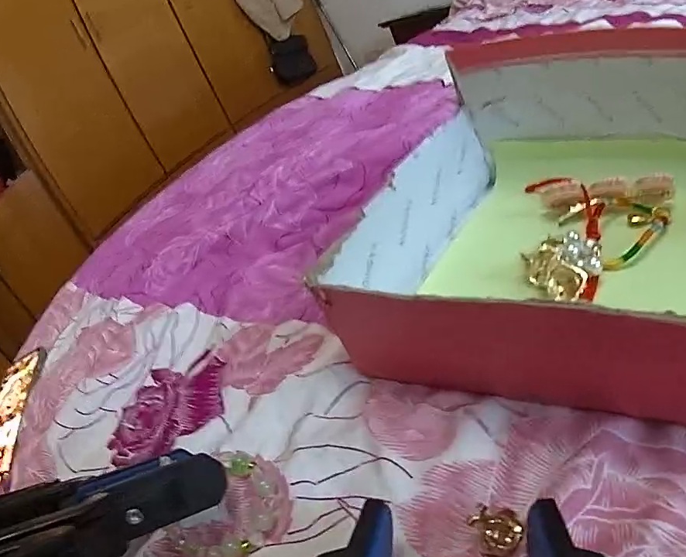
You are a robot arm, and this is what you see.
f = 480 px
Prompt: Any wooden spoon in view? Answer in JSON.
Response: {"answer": false}

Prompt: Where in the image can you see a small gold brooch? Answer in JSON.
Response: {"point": [497, 530]}

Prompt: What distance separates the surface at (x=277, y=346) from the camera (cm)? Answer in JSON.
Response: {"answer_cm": 21.9}

